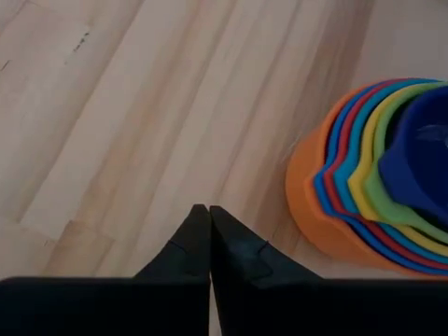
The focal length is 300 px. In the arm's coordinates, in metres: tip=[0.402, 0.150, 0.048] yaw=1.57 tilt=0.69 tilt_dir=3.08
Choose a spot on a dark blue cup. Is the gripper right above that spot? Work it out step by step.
Dark blue cup: at (438, 161)
Where the gripper would land: (200, 241)
Offset right in the picture ≈ 0.088 m
Offset up in the picture ≈ 0.023 m
Picture right, in the arm's axes = (cos(yaw), sin(yaw)) = (cos(1.57), sin(1.57)) = (0.001, 1.000)
Picture up, in the arm's axes = (-sin(yaw), cos(yaw)) = (-1.000, 0.001)
Move = offset right × picture right + offset up × picture up = 0.088 × (0.001, 1.000) + 0.023 × (-1.000, 0.001) = (-0.023, 0.088) m
Target = tip + move = (0.402, 0.150) + (-0.023, 0.088) = (0.379, 0.238) m
Distance to move = √((-0.023)² + 0.088²) = 0.091 m
Lined up (within 0.02 m)? 0.091 ≥ 0.02, so no
